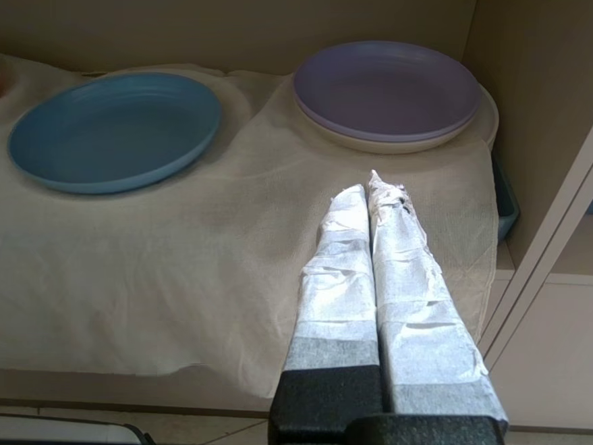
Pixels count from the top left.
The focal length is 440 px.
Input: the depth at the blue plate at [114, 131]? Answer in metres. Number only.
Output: 0.469
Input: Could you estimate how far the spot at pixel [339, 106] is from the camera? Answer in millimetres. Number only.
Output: 469
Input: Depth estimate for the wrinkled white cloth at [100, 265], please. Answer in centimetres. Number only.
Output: 44.8
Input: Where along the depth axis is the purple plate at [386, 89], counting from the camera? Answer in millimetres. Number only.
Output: 506
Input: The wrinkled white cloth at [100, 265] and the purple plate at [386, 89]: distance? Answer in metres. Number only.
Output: 0.366
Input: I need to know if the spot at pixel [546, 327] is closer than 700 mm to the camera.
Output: yes
